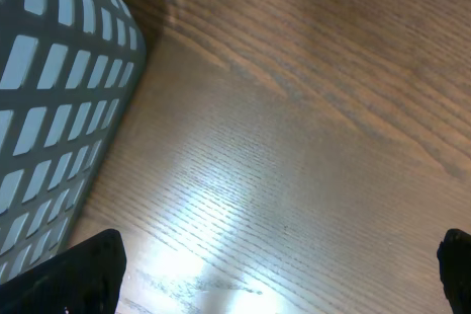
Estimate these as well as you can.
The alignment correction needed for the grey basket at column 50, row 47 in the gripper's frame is eleven centimetres to the left and four centimetres up.
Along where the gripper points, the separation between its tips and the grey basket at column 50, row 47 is eight centimetres.
